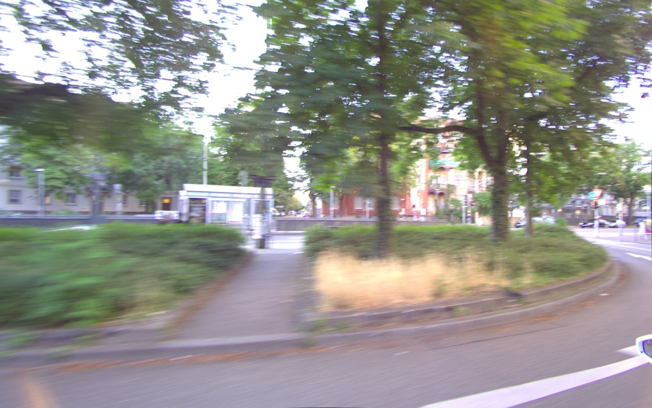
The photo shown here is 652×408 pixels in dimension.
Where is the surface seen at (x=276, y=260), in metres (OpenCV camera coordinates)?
(-1.42, 1.41, 9.11)

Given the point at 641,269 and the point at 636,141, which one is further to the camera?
the point at 636,141

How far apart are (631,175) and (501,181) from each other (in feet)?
225

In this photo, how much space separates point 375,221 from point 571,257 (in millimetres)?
5435

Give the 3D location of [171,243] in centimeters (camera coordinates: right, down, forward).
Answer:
(-343, 78, 730)

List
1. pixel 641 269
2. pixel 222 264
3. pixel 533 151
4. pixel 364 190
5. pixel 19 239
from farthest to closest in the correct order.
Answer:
pixel 533 151 → pixel 641 269 → pixel 19 239 → pixel 222 264 → pixel 364 190

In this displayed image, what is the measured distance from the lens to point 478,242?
34.2 feet

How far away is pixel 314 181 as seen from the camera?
9.37 meters

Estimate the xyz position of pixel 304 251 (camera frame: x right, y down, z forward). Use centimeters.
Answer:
(-71, 126, 972)

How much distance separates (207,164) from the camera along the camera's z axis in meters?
43.1

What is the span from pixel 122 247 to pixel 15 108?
333 cm

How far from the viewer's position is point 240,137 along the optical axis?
5411 millimetres

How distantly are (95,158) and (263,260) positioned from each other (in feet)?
121

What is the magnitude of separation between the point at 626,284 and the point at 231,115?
31.0 feet

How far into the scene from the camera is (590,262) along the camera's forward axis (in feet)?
27.8

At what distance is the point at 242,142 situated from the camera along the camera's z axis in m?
5.22

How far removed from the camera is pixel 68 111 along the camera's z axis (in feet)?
27.9

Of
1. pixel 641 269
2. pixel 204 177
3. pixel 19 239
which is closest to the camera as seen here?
pixel 19 239

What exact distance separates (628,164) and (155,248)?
275 feet

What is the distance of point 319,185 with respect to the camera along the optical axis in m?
10.1

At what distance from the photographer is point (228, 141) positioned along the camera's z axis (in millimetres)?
5799

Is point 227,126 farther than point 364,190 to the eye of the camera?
No

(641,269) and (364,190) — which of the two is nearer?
(364,190)
